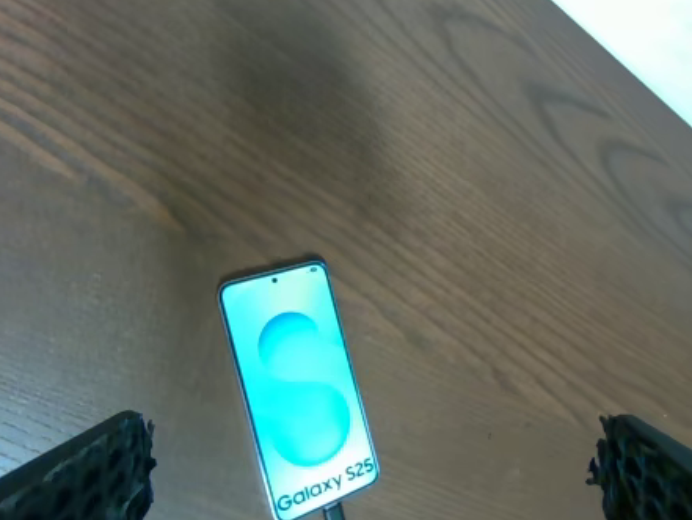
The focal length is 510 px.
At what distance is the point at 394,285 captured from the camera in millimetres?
356

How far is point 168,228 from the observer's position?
11.84 inches

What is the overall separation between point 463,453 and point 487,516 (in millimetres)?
50

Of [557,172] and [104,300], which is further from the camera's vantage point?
[557,172]

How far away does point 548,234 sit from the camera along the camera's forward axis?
0.423 metres

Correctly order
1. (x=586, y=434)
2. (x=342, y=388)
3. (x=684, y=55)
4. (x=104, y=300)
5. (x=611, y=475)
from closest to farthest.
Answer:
(x=611, y=475) < (x=104, y=300) < (x=342, y=388) < (x=586, y=434) < (x=684, y=55)

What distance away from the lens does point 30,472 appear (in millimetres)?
70

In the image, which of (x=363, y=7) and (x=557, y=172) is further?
(x=557, y=172)

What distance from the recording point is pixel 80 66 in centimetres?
29.4

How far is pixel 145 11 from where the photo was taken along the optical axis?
0.313 m

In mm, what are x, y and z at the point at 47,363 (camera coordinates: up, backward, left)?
(-53, -267, 152)

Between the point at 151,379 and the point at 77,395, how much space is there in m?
0.036

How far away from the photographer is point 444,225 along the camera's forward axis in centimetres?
38.1

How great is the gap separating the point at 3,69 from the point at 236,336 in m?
0.188

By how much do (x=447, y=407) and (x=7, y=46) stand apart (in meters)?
0.345

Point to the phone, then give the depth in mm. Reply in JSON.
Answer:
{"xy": [298, 391], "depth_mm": 310}

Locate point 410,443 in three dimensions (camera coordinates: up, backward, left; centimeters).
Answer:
(-12.5, -34.4, -4.4)

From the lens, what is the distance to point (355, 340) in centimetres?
33.9
